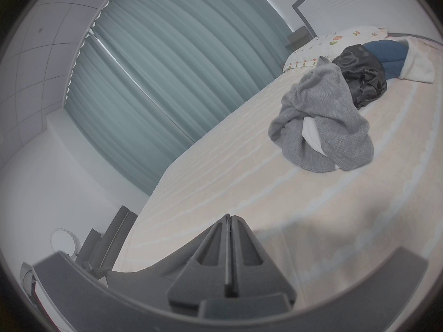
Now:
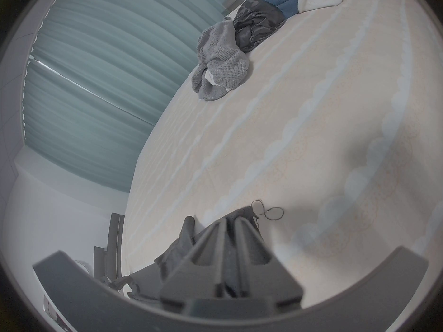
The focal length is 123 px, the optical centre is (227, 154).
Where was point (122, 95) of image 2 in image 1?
[171, 103]
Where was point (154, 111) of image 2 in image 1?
[198, 128]
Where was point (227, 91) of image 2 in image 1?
[336, 168]
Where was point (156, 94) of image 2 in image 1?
[204, 111]
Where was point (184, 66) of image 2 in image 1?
[240, 94]
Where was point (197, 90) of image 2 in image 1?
[275, 138]
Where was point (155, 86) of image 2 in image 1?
[206, 104]
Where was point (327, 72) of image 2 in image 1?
out of view
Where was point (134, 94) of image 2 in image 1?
[184, 105]
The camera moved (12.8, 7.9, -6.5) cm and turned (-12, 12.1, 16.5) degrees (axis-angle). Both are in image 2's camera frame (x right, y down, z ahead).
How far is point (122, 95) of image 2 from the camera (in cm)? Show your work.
Same point in image 1: (171, 103)
Lens distortion: too large to triangulate
Depth ≈ 109.9 cm
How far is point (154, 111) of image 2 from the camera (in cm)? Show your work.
Same point in image 1: (198, 128)
Lens distortion: too large to triangulate
Depth ≈ 136.0 cm
